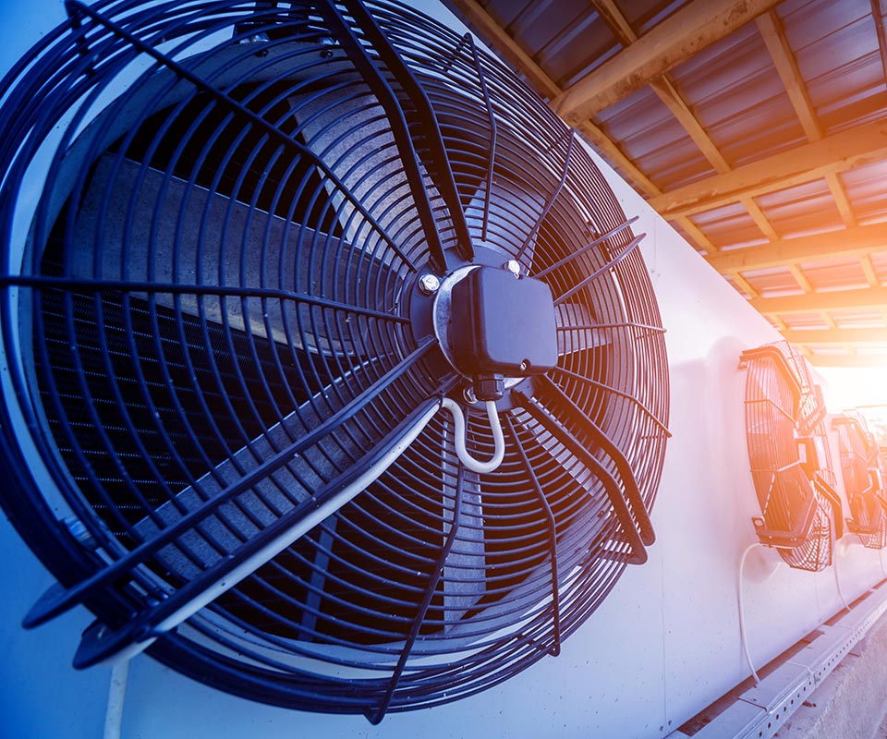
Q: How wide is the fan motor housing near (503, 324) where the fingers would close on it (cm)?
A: roughly 10.4 cm
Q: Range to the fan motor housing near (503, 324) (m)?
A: 0.449 m from the camera.
